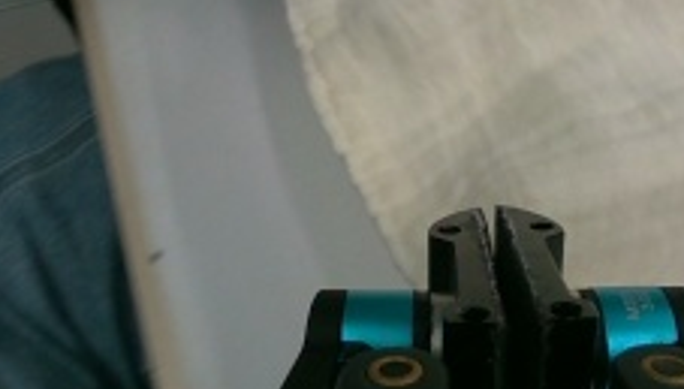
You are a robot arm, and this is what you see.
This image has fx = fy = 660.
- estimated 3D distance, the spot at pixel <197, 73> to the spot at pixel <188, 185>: 4.8 cm
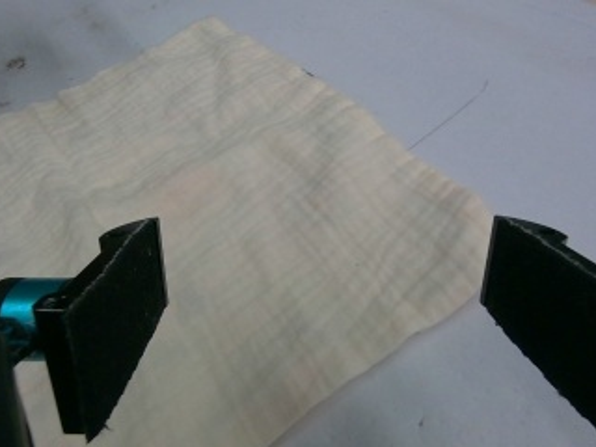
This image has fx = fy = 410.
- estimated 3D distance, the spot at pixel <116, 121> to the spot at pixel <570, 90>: 28.1 cm
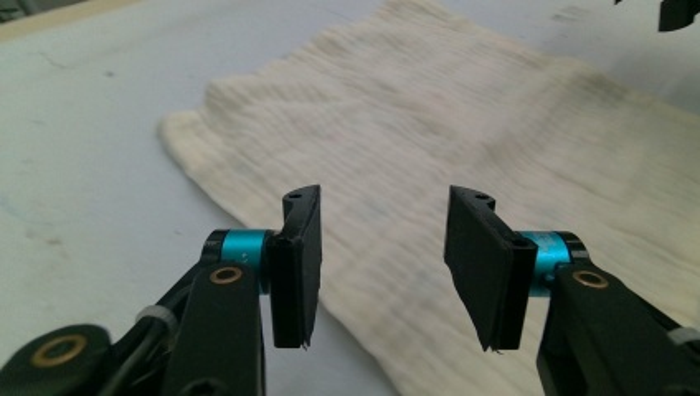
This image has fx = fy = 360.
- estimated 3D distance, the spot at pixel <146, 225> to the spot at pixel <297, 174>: 8.2 cm
